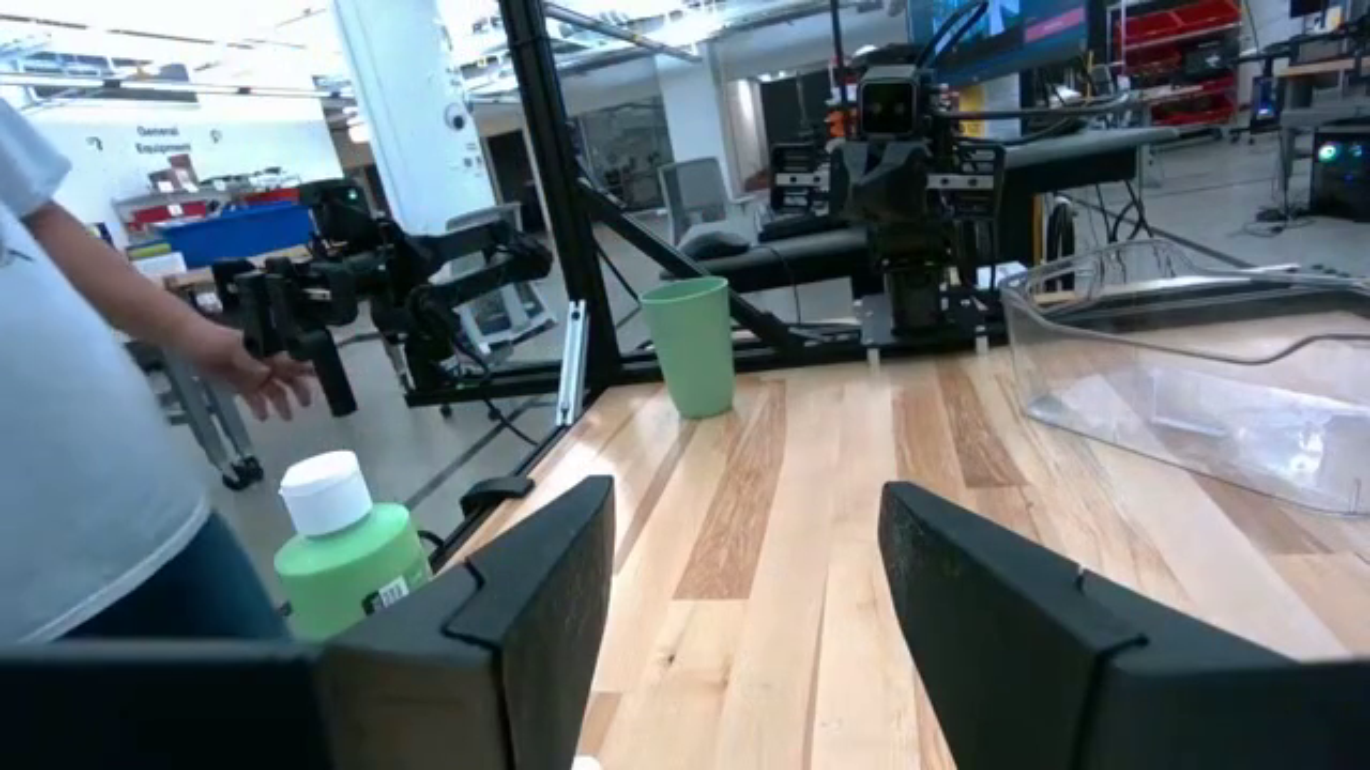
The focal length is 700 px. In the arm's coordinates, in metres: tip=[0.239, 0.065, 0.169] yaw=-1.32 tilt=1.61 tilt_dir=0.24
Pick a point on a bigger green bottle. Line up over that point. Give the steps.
Bigger green bottle: pixel (349, 563)
Where the gripper would land: below the image
Error right in the image: about -0.144 m
Error up in the image: about 0.115 m
Image right, in the arm's axes = (cos(yaw), sin(yaw)) = (cos(-1.32), sin(-1.32)) = (0.248, -0.969)
Image up, in the arm's axes = (-sin(yaw), cos(yaw)) = (0.969, 0.248)
Move = error right * image right + error up * image up = -0.144 * (0.248, -0.969) + 0.115 * (0.969, 0.248) = (0.076, 0.168) m
Target = tip + move = (0.239, 0.065) + (0.076, 0.168) = (0.315, 0.233) m
Distance to move = sqrt(0.076^2 + 0.168^2) = 0.184 m
Already lined up (within 0.02 m)? 0.184 >= 0.02, so no
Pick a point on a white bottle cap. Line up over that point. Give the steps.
White bottle cap: pixel (326, 493)
Where the gripper would land: below the image
Error right in the image: about -0.148 m
Error up in the image: about 0.124 m
Image right, in the arm's axes = (cos(yaw), sin(yaw)) = (cos(-1.32), sin(-1.32)) = (0.248, -0.969)
Image up, in the arm's axes = (-sin(yaw), cos(yaw)) = (0.969, 0.248)
Move = error right * image right + error up * image up = -0.148 * (0.248, -0.969) + 0.124 * (0.969, 0.248) = (0.083, 0.174) m
Target = tip + move = (0.239, 0.065) + (0.083, 0.174) = (0.322, 0.239) m
Distance to move = sqrt(0.083^2 + 0.174^2) = 0.193 m
Already lined up (within 0.02 m)? 0.193 >= 0.02, so no
